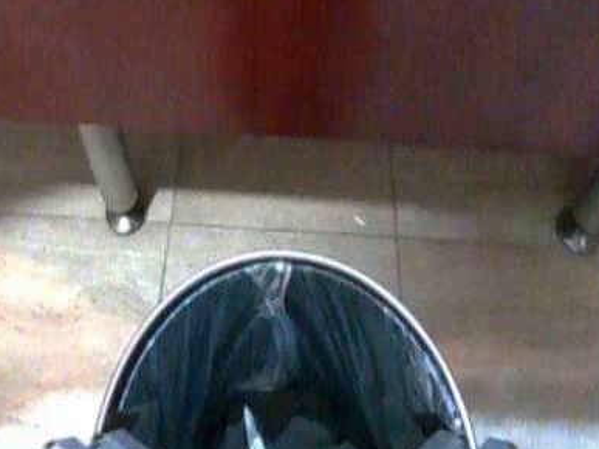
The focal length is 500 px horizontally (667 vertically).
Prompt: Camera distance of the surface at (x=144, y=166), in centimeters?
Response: approx. 72.3 centimeters

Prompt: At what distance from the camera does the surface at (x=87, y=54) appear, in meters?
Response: approx. 0.440 meters

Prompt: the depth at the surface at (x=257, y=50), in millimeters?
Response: approx. 439 millimeters

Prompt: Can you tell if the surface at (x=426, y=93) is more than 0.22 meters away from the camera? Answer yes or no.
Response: yes

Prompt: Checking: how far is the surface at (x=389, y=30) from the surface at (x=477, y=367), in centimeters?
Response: approx. 34.8 centimeters

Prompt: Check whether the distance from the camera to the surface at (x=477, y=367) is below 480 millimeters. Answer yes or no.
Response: no

